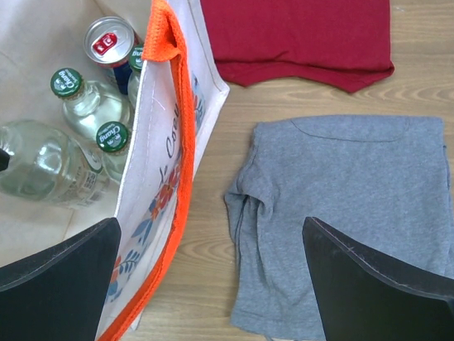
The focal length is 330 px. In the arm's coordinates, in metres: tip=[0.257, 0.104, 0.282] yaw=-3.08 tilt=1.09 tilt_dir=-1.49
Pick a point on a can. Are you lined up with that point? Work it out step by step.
Can: pixel (110, 40)
Where the gripper would land if it went straight down: (227, 244)
Offset right in the image ≈ -0.109 m
Offset up in the image ≈ 0.195 m
Image right, in the arm's axes = (cos(yaw), sin(yaw)) = (cos(-3.08), sin(-3.08)) = (-0.998, -0.062)
Image up, in the arm's axes = (-sin(yaw), cos(yaw)) = (0.062, -0.998)
Move = offset right · image right + offset up · image up = -0.109 · (-0.998, -0.062) + 0.195 · (0.062, -0.998) = (0.121, -0.188) m
New position = tip + move = (0.257, 0.104) + (0.121, -0.188) = (0.378, -0.084) m
Length of the move = √(0.121² + (-0.188)²) = 0.224 m
Lined up (within 0.02 m)? 0.224 ≥ 0.02, so no
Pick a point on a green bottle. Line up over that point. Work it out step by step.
Green bottle: pixel (51, 169)
Where the gripper would land if it went straight down: (227, 244)
Offset right in the image ≈ -0.137 m
Offset up in the image ≈ 0.056 m
Image right, in the arm's axes = (cos(yaw), sin(yaw)) = (cos(-3.08), sin(-3.08)) = (-0.998, -0.062)
Image up, in the arm's axes = (-sin(yaw), cos(yaw)) = (0.062, -0.998)
Move = offset right · image right + offset up · image up = -0.137 · (-0.998, -0.062) + 0.056 · (0.062, -0.998) = (0.140, -0.047) m
New position = tip + move = (0.257, 0.104) + (0.140, -0.047) = (0.397, 0.057) m
Length of the move = √(0.140² + (-0.047)²) = 0.148 m
Already lined up (within 0.02 m)? 0.148 ≥ 0.02, so no
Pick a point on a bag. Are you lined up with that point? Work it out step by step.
Bag: pixel (20, 31)
Where the gripper would land if it went straight down: (227, 244)
Offset right in the image ≈ -0.162 m
Offset up in the image ≈ 0.166 m
Image right, in the arm's axes = (cos(yaw), sin(yaw)) = (cos(-3.08), sin(-3.08)) = (-0.998, -0.062)
Image up, in the arm's axes = (-sin(yaw), cos(yaw)) = (0.062, -0.998)
Move = offset right · image right + offset up · image up = -0.162 · (-0.998, -0.062) + 0.166 · (0.062, -0.998) = (0.172, -0.156) m
New position = tip + move = (0.257, 0.104) + (0.172, -0.156) = (0.429, -0.052) m
Length of the move = √(0.172² + (-0.156)²) = 0.232 m
Lined up (within 0.02 m)? 0.232 ≥ 0.02, so no
